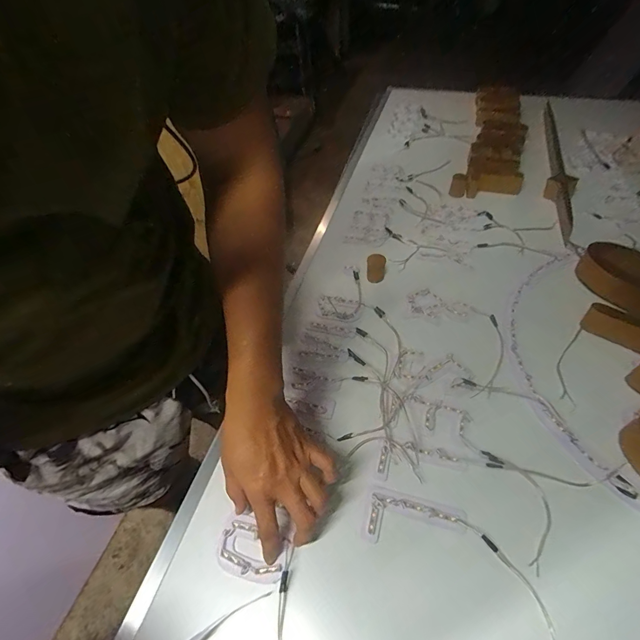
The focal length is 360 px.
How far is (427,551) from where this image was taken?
0.433 meters

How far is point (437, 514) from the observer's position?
401 mm

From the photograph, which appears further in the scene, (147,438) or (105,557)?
(105,557)

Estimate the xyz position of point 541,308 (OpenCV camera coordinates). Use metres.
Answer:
(0.353, -0.018, 0.559)

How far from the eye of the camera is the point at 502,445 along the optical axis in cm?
44.3

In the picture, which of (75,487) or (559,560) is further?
(75,487)

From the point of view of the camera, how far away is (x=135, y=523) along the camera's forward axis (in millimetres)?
1101

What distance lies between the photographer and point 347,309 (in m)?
0.595

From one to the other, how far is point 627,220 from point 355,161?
59.2 cm

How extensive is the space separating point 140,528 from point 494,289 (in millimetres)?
1180

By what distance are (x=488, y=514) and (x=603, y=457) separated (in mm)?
158

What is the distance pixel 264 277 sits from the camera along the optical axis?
374 mm

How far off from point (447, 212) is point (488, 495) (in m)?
0.548

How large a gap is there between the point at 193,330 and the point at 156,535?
0.921 meters

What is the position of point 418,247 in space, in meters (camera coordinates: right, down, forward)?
(0.190, -0.141, 0.686)

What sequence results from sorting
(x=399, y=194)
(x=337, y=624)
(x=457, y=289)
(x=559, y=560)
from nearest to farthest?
(x=559, y=560), (x=337, y=624), (x=457, y=289), (x=399, y=194)

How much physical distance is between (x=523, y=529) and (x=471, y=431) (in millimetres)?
113

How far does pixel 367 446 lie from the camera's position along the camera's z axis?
0.455 metres

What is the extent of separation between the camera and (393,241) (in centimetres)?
69.8

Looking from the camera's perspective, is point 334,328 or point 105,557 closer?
point 334,328

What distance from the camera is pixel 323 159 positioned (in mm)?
1306

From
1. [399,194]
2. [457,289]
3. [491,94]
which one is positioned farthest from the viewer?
[491,94]

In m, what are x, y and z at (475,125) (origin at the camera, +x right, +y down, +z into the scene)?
(0.425, -0.530, 0.959)
